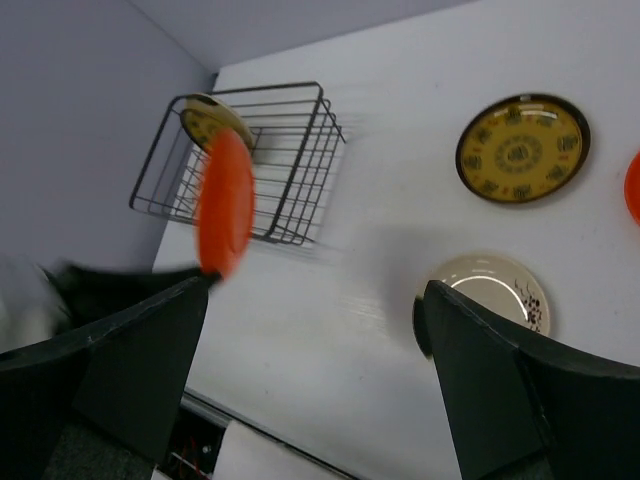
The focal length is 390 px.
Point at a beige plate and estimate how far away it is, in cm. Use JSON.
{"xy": [492, 279], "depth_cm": 46.1}
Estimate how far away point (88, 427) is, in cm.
7.8
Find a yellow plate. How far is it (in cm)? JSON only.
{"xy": [525, 145], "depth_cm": 48.7}
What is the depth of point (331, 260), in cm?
59.9
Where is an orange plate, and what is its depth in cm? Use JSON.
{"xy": [225, 205], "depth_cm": 34.8}
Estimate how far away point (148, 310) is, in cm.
10.6
